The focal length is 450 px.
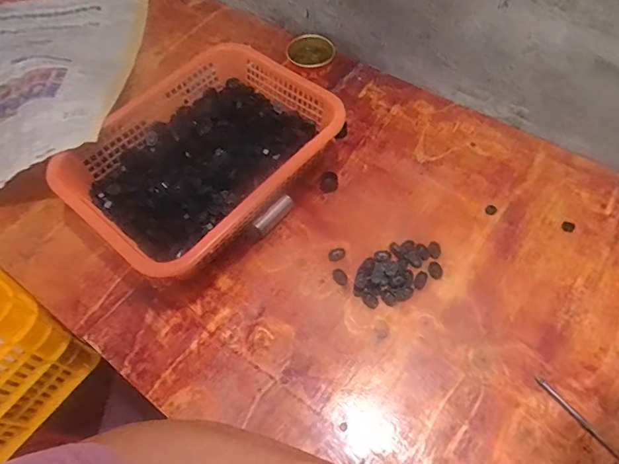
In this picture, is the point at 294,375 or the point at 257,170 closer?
the point at 294,375

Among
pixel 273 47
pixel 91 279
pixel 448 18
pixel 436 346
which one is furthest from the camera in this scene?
pixel 273 47

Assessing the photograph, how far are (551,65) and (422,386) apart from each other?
43.5 centimetres

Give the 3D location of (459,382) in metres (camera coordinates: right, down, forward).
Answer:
(0.164, 0.164, 0.488)

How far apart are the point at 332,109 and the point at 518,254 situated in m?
0.302

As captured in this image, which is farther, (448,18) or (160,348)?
(448,18)

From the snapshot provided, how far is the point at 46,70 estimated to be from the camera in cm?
66.2

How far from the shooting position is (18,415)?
655 millimetres

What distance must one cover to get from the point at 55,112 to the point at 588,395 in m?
0.739

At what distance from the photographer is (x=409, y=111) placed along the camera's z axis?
2.317ft

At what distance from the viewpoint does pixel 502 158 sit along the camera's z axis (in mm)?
646

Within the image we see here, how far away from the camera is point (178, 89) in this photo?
2.162 feet

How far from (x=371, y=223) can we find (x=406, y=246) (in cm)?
5.7

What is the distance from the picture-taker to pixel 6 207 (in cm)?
61.1

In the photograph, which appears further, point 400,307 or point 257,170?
point 257,170

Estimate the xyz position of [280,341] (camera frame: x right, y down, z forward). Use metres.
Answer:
(-0.035, 0.129, 0.526)

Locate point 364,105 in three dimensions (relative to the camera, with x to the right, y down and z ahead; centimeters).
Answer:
(8.6, -20.0, 70.7)

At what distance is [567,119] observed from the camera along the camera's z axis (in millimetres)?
624

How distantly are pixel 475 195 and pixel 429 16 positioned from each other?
0.887 feet

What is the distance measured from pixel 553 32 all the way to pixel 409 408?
0.476m

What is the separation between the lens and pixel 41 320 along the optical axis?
600 mm

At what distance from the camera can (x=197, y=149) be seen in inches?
25.16

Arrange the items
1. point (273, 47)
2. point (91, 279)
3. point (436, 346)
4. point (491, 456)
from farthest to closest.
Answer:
point (273, 47)
point (91, 279)
point (436, 346)
point (491, 456)
